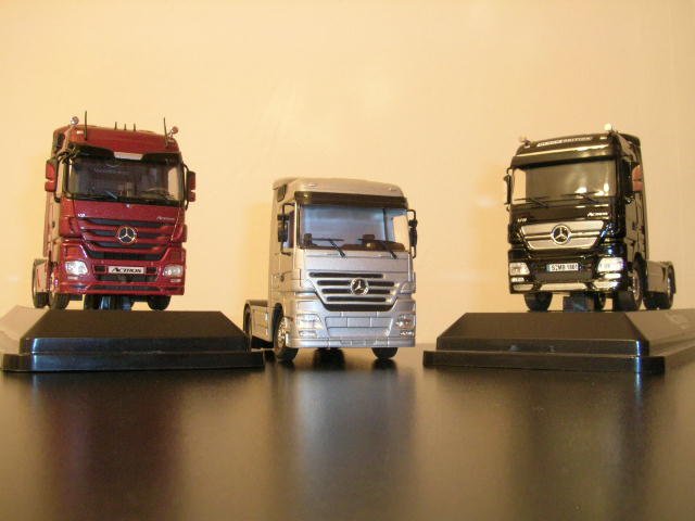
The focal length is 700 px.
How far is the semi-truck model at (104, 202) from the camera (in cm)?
38.1
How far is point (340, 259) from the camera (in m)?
0.344
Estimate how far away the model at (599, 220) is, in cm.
39.3
